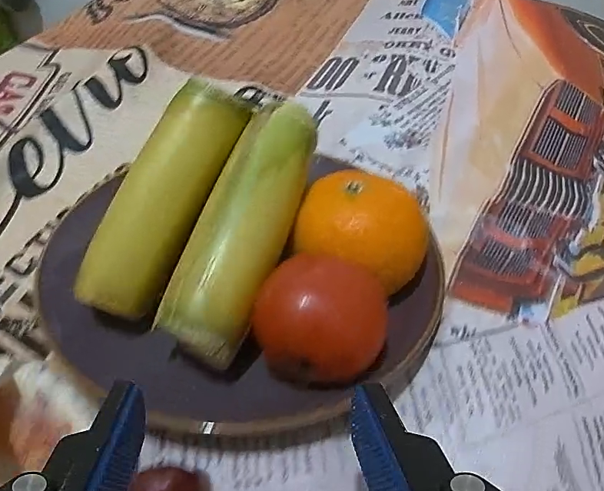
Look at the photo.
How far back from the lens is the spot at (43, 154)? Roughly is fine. 0.31 meters
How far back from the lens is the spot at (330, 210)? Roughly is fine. 0.20 meters
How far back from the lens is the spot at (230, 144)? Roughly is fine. 0.20 meters
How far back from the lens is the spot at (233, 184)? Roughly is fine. 0.18 meters
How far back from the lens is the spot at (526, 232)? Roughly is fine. 0.24 meters
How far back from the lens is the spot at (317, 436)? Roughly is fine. 0.17 meters
